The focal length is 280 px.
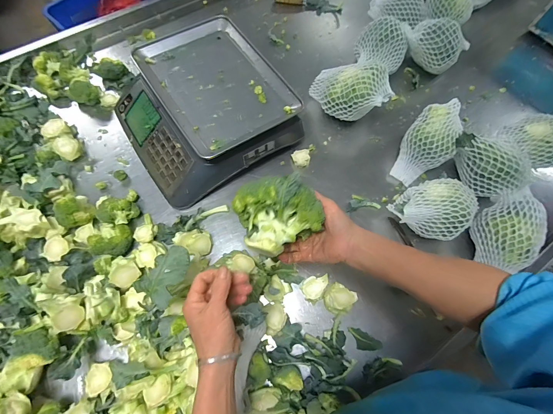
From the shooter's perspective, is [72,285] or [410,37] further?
[410,37]

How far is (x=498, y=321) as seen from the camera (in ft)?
0.929

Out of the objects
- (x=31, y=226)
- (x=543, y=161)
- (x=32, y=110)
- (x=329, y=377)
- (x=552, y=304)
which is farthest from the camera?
(x=32, y=110)

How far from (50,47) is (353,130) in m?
0.797

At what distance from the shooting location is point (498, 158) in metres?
0.533

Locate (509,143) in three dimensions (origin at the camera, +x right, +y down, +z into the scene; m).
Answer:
(0.451, -0.122, 0.530)

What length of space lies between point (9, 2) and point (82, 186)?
2165 mm

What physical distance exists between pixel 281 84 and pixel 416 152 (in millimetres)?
322

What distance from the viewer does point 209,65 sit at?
61.1 centimetres

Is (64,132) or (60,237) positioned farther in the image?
(64,132)

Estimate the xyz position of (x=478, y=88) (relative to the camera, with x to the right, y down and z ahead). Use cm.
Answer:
(53.6, -31.5, 73.6)

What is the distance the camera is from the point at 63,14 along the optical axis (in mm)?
1489

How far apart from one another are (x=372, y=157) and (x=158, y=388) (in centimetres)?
61.6

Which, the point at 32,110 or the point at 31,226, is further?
the point at 32,110

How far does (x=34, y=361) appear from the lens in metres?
0.430

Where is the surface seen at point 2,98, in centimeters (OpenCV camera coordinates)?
(-62.1, -24.5, 65.6)

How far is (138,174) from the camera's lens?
620mm

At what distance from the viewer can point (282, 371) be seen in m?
0.459

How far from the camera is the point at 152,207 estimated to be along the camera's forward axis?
0.599 meters

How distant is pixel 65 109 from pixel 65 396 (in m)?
0.620

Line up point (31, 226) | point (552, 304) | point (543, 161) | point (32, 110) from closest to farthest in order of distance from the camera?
point (552, 304), point (31, 226), point (543, 161), point (32, 110)

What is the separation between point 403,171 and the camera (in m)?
0.621

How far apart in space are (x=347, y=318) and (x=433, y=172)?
1.280 ft
